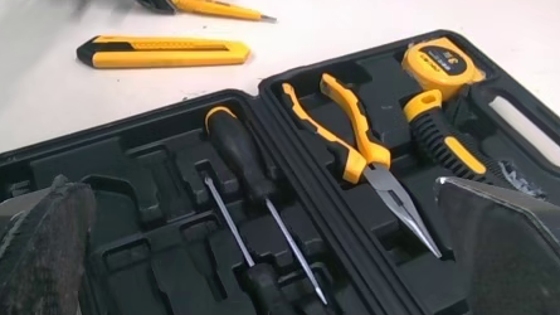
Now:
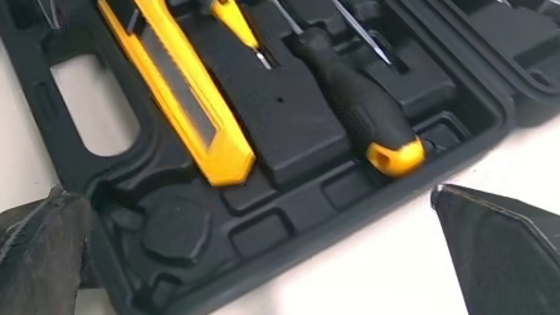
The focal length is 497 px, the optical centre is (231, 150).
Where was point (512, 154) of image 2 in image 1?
out of view
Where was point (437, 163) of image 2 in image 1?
out of view
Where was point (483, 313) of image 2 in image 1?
on the gripper
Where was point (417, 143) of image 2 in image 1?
out of view
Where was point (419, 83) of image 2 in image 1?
out of view
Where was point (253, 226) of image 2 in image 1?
out of view
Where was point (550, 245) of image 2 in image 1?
on the gripper
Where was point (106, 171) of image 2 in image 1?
out of view
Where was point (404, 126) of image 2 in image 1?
out of view
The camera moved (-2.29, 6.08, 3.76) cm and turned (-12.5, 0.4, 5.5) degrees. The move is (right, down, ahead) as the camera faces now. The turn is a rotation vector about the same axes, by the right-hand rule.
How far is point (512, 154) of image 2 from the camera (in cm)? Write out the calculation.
Same point in image 1: out of view, so can't triangulate
Depth: about 23.7 cm
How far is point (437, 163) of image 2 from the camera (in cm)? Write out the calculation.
Same point in image 1: out of view, so can't triangulate
Depth: about 20.6 cm
